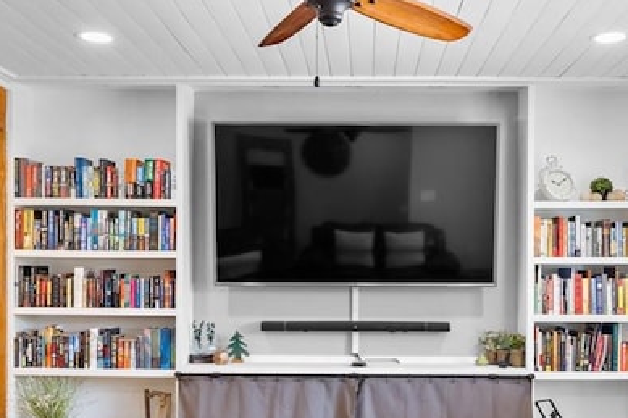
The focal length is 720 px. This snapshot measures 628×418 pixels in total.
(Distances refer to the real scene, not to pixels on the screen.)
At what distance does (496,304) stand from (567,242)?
1.93 feet

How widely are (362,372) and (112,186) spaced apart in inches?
73.4

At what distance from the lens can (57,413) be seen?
432 cm

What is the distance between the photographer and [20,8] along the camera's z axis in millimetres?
3269

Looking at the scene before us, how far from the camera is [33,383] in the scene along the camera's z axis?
4.45 meters

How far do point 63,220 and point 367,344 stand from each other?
2001mm

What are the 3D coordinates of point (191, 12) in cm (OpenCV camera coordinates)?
(-54, -86, 328)

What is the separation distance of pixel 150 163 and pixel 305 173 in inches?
36.9

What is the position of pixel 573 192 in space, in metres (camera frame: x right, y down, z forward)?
(1.63, -0.10, 4.44)

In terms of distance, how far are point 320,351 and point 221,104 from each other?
5.52 feet

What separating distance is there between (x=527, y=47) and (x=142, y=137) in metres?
2.42

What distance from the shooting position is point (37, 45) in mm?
3809

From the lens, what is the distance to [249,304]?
4543 millimetres

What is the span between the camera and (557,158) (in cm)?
450

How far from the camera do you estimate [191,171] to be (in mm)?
4580

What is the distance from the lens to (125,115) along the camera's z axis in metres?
4.69

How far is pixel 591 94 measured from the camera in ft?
14.8

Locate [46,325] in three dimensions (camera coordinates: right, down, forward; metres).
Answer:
(-1.70, 0.75, 4.65)
